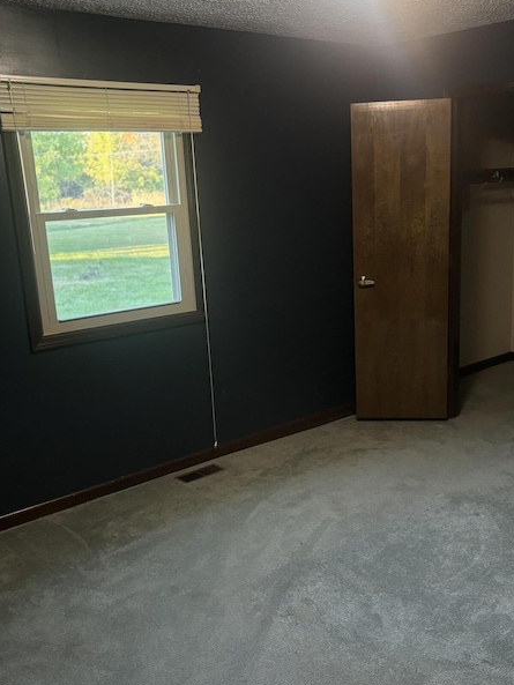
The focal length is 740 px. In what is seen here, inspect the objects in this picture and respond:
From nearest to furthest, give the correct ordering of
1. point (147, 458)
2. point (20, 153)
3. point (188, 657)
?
point (188, 657)
point (20, 153)
point (147, 458)

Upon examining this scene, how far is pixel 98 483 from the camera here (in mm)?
3880

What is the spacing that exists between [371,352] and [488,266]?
5.54ft

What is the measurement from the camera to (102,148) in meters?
3.73

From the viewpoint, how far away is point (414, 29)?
4.23 metres

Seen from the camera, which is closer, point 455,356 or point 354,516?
point 354,516

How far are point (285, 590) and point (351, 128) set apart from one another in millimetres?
2865

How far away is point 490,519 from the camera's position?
11.0 feet

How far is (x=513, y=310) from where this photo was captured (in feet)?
20.1

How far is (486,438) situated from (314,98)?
2315 millimetres

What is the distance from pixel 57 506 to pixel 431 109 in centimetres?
309

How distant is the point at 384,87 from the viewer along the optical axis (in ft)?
15.8

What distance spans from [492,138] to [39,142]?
11.8 ft

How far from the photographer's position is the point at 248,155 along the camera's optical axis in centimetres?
426

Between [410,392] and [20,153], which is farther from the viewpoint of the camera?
[410,392]

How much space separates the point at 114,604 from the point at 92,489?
1071 mm

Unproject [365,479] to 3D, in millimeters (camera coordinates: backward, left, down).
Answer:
(-3886, -579, 733)

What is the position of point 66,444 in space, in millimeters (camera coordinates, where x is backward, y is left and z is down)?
(-3747, 956, 512)

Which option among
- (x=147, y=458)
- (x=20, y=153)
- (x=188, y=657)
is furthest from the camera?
(x=147, y=458)

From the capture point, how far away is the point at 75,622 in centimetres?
275

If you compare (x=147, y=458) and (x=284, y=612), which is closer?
(x=284, y=612)

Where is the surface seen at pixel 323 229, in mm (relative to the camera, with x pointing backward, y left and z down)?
(-4669, -427, -717)

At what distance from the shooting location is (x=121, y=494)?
12.8ft
